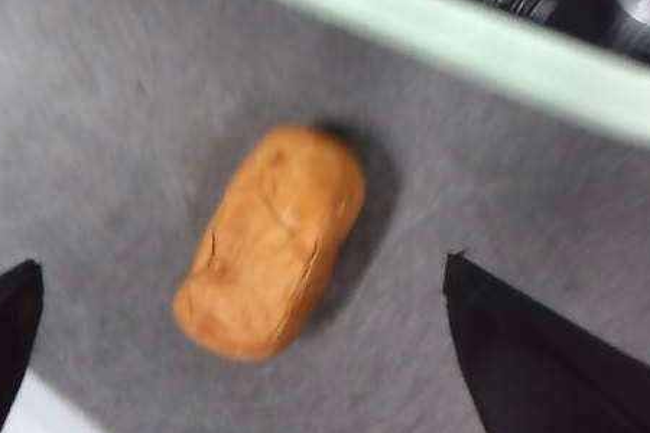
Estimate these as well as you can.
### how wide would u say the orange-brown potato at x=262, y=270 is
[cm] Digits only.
4.9

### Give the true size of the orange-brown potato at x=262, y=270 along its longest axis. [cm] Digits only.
8.9

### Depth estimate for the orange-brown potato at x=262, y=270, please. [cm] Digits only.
22.9

